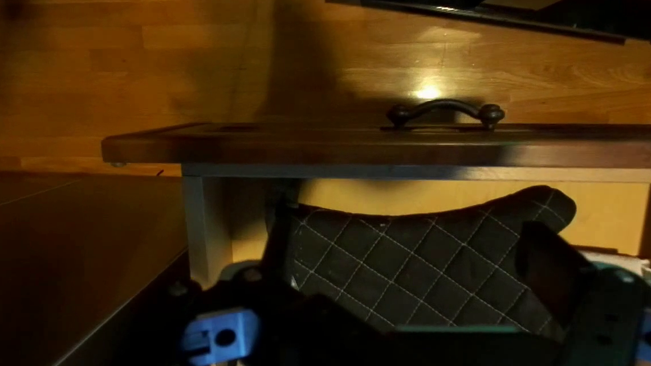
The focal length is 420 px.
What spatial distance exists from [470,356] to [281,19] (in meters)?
0.934

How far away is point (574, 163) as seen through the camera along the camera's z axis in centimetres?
28.1

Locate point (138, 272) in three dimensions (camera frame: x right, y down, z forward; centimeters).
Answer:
(-21.0, 10.2, 46.9)

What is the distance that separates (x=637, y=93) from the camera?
889mm

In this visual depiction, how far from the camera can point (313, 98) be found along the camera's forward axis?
95.2 cm

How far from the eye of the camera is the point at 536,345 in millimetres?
91

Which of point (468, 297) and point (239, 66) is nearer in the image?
point (468, 297)

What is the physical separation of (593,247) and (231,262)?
346 millimetres

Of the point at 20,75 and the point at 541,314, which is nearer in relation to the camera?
the point at 541,314

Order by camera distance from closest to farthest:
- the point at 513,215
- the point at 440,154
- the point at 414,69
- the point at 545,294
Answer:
1. the point at 545,294
2. the point at 440,154
3. the point at 513,215
4. the point at 414,69

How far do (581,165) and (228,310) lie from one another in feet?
0.870

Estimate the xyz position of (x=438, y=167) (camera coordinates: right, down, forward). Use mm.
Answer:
(77, -11, 285)

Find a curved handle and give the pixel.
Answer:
(444, 105)

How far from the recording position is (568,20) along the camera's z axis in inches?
31.03

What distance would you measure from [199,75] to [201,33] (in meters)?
0.091

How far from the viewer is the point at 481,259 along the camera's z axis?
0.374 metres

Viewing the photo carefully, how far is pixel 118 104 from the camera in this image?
1006mm

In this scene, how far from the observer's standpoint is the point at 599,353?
0.260 feet
